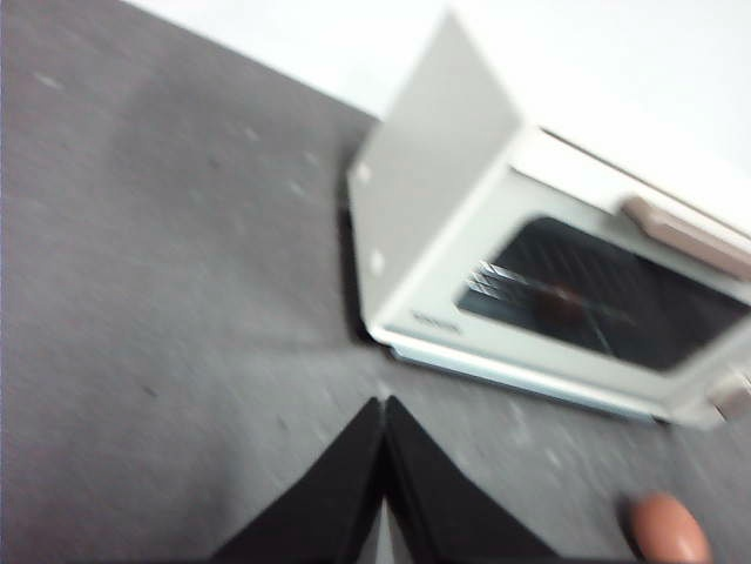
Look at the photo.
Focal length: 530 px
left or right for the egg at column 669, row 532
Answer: right
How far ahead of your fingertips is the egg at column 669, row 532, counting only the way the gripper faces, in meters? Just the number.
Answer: 0.185
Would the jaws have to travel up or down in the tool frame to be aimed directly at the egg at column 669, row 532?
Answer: down
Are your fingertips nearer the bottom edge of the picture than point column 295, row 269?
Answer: yes
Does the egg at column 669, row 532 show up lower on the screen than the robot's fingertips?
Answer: yes
